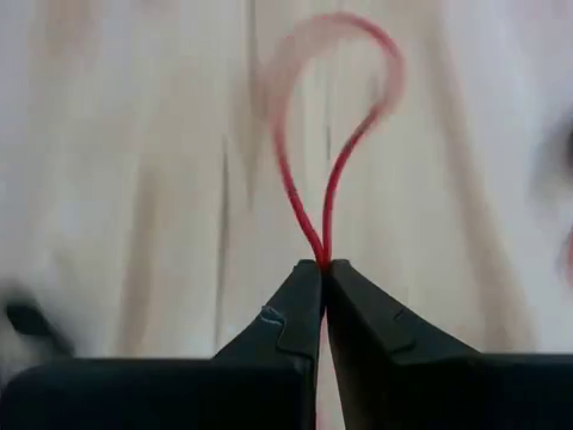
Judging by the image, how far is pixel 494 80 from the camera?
0.751 feet

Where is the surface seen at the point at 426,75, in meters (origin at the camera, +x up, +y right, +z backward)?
(0.084, 0.085, -0.231)

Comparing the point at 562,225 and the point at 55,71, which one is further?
the point at 55,71

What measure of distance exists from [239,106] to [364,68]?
0.080 m

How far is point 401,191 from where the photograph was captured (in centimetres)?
20.1

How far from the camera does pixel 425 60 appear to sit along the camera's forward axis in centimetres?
23.6

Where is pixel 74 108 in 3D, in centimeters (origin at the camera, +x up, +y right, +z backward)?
(6.2, -12.4, -22.6)

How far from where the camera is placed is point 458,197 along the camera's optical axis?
19.9cm

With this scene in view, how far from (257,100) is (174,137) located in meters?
0.052

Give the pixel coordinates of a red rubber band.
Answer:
(331, 133)

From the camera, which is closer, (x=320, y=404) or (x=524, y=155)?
(x=320, y=404)

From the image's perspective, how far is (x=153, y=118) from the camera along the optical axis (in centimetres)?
22.2

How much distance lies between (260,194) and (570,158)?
0.169 metres

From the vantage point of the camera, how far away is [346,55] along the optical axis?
0.239 m

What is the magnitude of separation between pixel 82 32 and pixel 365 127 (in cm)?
19.3

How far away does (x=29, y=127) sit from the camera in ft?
0.727

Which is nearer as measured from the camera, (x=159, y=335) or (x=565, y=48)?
(x=159, y=335)

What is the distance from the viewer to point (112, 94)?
0.755 ft
